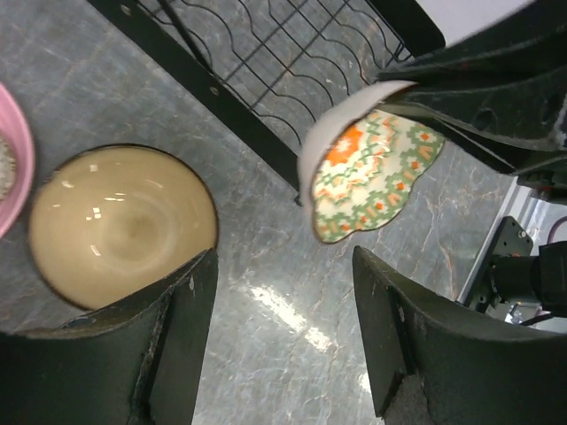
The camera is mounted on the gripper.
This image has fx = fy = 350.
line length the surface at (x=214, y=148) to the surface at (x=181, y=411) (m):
0.292
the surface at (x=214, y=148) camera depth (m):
0.360
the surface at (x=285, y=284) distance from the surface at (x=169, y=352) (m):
0.283
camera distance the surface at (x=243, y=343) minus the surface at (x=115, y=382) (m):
0.277
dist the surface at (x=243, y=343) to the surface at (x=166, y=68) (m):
0.273
